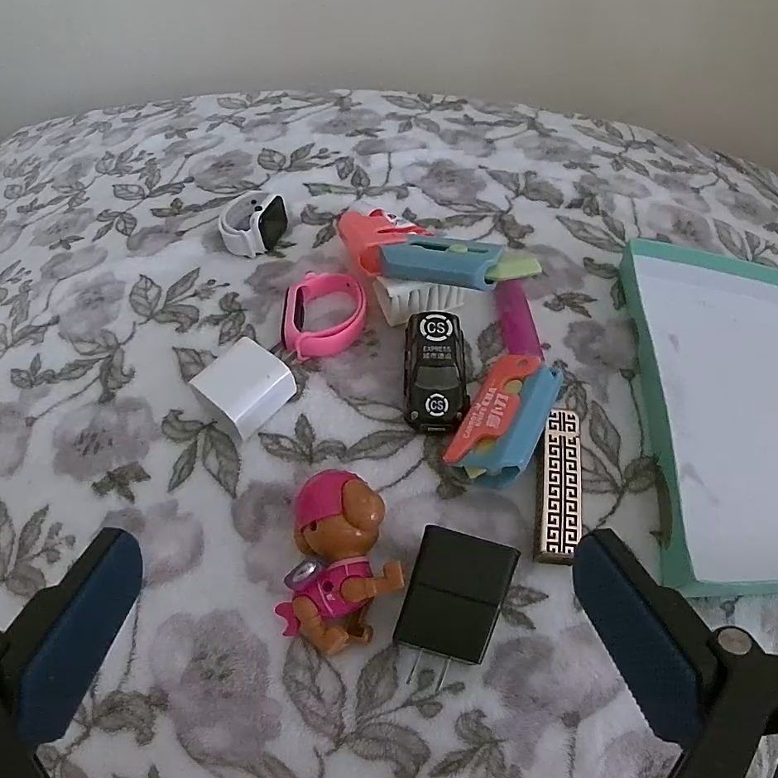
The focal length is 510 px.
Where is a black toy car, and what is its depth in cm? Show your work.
Position in the image: (434, 371)
Endpoints: (436, 311), (436, 433)
Size in pixels = 433 − 311 = 122 px
Physical size ≈ 6.7 cm
Depth = focal length × physical size ÷ size in pixels = 510 × 6.7 ÷ 122 = 28.0 cm
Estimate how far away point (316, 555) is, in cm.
22.4
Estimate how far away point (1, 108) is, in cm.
64.6
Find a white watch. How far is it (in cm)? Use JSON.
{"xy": [253, 223], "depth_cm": 33.9}
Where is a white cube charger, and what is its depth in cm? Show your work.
Position in the image: (244, 391)
Endpoints: (216, 412), (279, 358)
Size in pixels = √((279 − 216)² + (412 − 358)²) = 83 px
Physical size ≈ 4.4 cm
Depth = focal length × physical size ÷ size in pixels = 510 × 4.4 ÷ 83 = 27.0 cm
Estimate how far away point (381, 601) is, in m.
0.215
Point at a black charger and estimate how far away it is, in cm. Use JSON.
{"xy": [457, 605], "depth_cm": 18.6}
